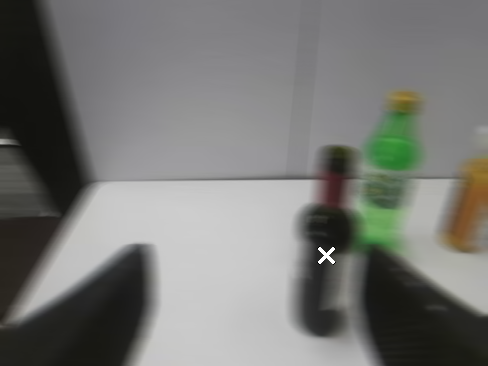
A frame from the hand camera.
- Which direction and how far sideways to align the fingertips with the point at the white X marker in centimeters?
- It comes to 7.5 centimeters to the right.
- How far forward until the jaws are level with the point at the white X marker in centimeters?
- The point at the white X marker is 21.3 centimeters ahead.
